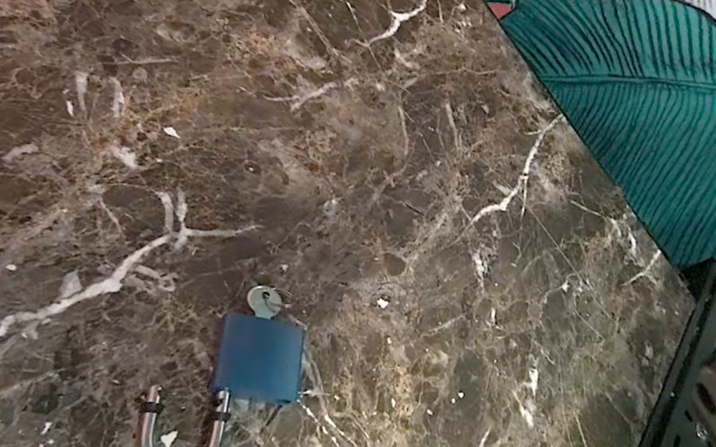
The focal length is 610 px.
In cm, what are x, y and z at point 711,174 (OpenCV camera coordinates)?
(37.7, -5.0, 59.6)

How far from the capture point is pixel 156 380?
318 millimetres

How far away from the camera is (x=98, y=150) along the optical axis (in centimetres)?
35.5

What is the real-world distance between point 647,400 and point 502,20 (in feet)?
1.36

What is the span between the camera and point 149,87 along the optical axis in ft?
1.27

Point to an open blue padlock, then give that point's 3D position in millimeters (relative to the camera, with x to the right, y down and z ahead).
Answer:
(257, 359), at (-50, 68, 330)

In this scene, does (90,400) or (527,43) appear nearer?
(90,400)

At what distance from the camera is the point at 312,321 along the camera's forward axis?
0.37 meters

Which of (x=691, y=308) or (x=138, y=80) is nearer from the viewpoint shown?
(x=138, y=80)

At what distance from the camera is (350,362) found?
370mm

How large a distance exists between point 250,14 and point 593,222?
1.108 feet

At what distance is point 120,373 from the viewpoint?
0.31m

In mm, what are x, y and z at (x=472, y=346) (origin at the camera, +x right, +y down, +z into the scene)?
(83, 82, 420)

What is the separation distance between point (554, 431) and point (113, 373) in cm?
29.3

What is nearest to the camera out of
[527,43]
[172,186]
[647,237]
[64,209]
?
[64,209]

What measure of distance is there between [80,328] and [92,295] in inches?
0.65

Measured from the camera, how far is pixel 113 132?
0.36m

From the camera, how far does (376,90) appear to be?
1.569 ft
